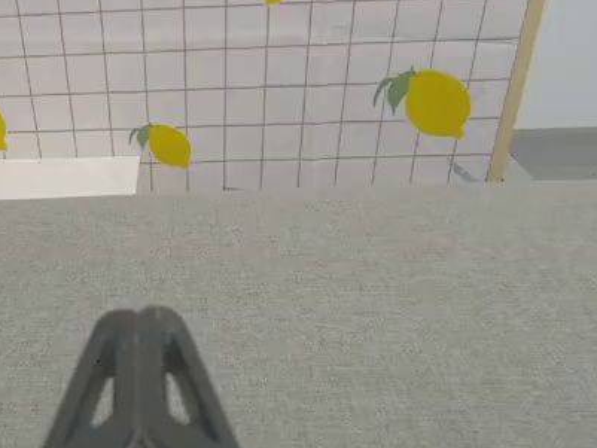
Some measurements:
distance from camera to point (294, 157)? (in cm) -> About 99.3 centimeters
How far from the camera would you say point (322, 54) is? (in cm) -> About 92.6 centimeters
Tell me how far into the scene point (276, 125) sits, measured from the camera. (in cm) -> About 96.6 centimeters
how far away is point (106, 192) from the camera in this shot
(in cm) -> About 88.3 centimeters
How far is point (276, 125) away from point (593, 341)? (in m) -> About 0.663 meters
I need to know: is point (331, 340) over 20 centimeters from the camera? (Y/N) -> Y
